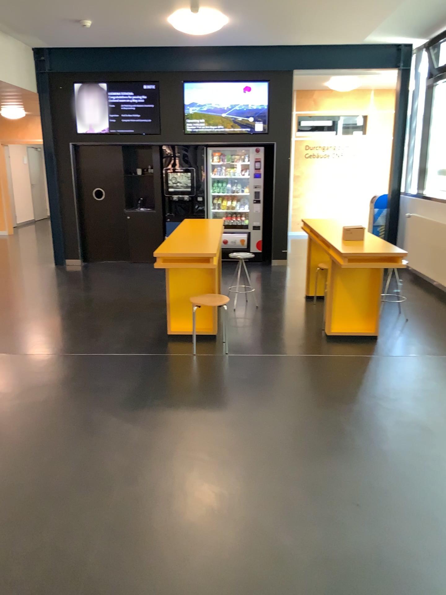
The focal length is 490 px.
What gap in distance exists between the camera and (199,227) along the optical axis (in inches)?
164

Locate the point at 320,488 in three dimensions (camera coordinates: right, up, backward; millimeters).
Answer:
(496, -993, -2486)

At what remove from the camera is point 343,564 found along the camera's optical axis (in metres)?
2.02

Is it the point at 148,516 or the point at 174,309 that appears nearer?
the point at 148,516

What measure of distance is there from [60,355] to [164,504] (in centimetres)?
215

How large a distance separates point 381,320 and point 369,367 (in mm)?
1157

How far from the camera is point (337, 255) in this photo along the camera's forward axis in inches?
158

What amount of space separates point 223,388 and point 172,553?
1.60 meters

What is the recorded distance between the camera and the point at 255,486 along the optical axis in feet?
8.22

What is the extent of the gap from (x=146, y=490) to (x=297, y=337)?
249 cm

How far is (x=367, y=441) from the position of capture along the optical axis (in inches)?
114

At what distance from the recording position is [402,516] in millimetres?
2289

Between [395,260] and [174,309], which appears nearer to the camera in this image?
[395,260]

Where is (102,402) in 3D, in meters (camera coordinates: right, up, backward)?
(-0.82, -0.76, -3.38)

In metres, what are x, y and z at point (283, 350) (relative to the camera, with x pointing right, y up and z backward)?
(0.54, -0.52, -4.32)

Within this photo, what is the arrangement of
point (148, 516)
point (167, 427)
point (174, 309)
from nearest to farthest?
point (148, 516), point (167, 427), point (174, 309)

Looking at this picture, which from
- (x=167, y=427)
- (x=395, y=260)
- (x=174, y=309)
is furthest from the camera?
(x=174, y=309)

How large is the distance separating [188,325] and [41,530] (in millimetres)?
2591

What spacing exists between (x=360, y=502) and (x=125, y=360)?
2292mm

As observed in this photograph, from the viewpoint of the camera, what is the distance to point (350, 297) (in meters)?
4.49

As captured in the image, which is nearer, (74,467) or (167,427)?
(74,467)

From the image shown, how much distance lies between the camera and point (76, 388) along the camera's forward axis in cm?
358

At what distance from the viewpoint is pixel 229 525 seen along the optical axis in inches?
87.8
